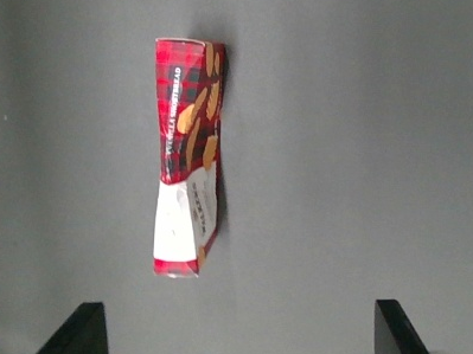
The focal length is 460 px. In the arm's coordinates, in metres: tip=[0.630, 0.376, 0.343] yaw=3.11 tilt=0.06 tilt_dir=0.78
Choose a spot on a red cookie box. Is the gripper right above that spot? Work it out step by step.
Red cookie box: pixel (186, 159)
Spot straight below the gripper: (271, 141)
Gap right in the image ≈ -0.073 m
Gap up in the image ≈ -0.001 m
Image right, in the arm's axes = (cos(yaw), sin(yaw)) = (cos(3.11), sin(3.11)) = (-1.000, 0.032)
Image up, in the arm's axes = (-sin(yaw), cos(yaw)) = (-0.032, -1.000)
Move = gap right * image right + gap up * image up = -0.073 * (-1.000, 0.032) + (-0.001) * (-0.032, -1.000) = (0.073, -0.001) m
Target = tip + move = (0.630, 0.376) + (0.073, -0.001) = (0.703, 0.375) m
Distance to move = sqrt(0.073^2 + (-0.001)^2) = 0.073 m
Lined up (within 0.02 m)? 0.073 >= 0.02, so no
